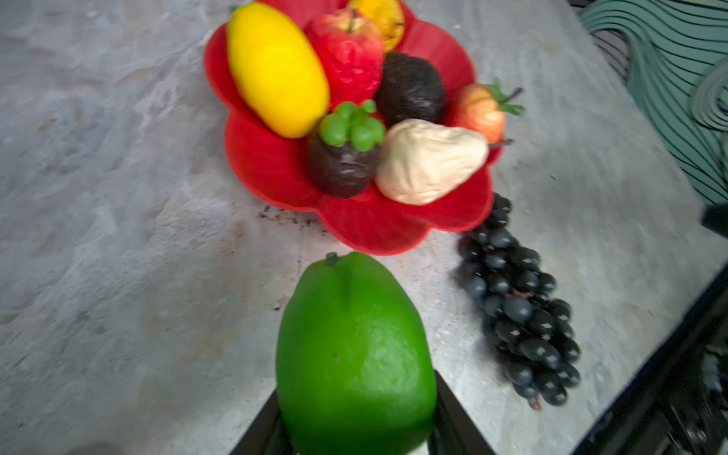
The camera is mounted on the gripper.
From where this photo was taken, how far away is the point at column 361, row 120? The camera sees the point at column 361, row 120 at a depth of 18.3 centimetres.
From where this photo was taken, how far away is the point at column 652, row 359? The camera sees the point at column 652, row 359 at a depth of 28.9 centimetres.
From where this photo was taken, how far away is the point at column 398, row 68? The camera sees the point at column 398, row 68 at a depth of 23.3 centimetres.
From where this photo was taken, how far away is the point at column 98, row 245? The camera sees the point at column 98, row 245 at a depth of 17.3 centimetres.
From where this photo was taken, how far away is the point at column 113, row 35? The camera sees the point at column 113, row 35 at a depth of 21.7 centimetres.
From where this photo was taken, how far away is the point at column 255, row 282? The camera sees the point at column 255, row 282 at a depth of 19.4 centimetres.
